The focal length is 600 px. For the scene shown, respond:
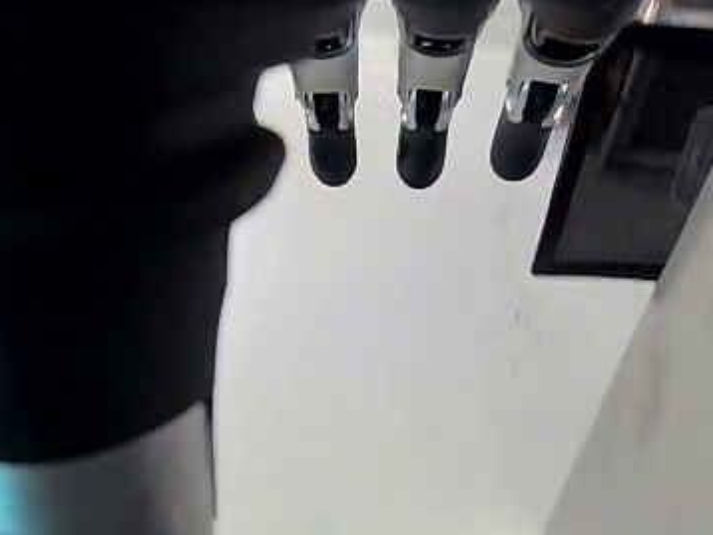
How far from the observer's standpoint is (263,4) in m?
0.056

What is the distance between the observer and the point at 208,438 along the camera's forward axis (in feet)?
0.238

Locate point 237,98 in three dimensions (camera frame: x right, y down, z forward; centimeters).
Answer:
(-1.1, -1.6, 5.8)

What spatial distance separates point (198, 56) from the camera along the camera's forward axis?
2.08 inches

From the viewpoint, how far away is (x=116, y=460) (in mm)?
63

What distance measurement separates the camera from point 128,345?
0.192ft

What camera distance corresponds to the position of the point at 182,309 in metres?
0.061

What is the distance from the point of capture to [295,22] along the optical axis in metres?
0.061

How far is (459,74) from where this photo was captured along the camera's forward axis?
6.32 inches

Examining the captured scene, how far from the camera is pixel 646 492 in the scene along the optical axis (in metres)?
0.587
